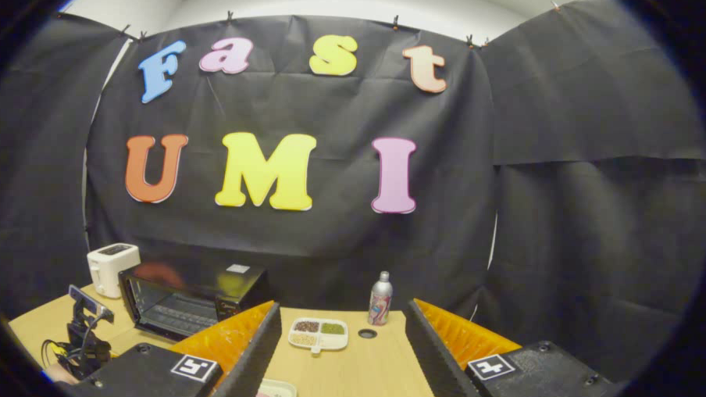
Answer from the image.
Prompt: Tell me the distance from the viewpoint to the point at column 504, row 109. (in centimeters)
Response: roughly 90.4 cm

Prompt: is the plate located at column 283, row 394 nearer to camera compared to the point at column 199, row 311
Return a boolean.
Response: true

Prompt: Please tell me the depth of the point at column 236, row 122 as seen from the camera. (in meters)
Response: roughly 0.837 m

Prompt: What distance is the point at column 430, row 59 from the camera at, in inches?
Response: roughly 37.6 in

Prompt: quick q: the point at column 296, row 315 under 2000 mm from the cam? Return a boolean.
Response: true

